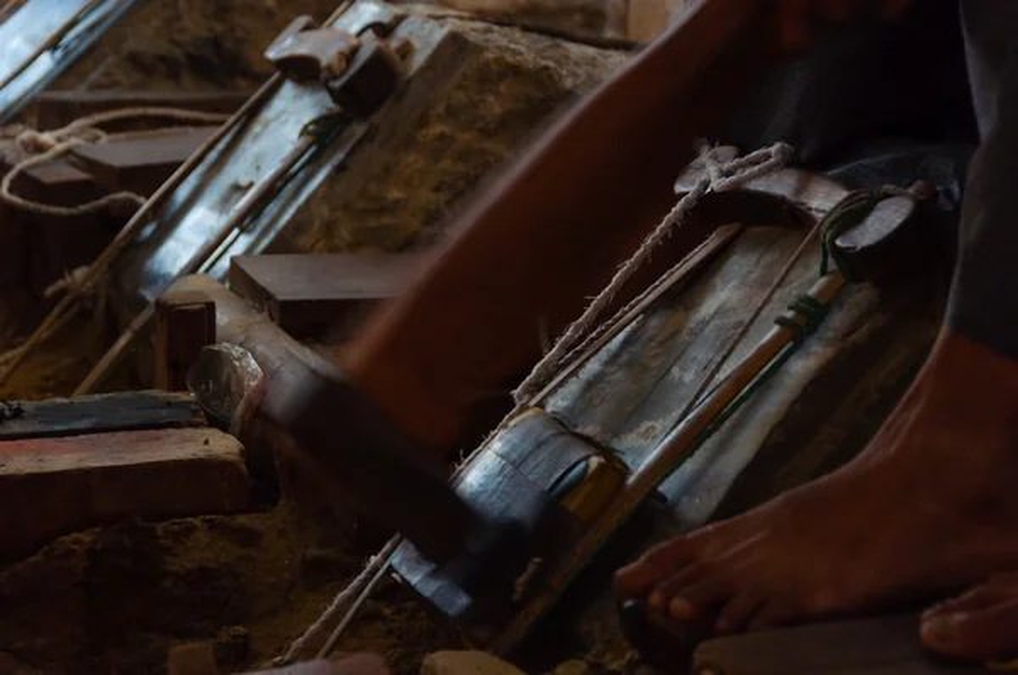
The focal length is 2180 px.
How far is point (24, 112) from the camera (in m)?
2.209
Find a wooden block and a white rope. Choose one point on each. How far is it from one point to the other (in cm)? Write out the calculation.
Wooden block: pixel (126, 99), depth ≈ 219.1 cm
White rope: pixel (562, 357), depth ≈ 133.0 cm
Offset across the image ≈ 48.7 cm
Depth offset = 219.1 − 133.0 = 86.1 cm
Straight-line distance = √(offset across the image² + depth offset²) = √(48.7² + 86.1²) = 98.9 cm
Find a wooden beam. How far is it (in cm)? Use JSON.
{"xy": [319, 287], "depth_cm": 159.5}
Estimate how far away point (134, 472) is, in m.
1.219
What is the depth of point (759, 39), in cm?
124.1
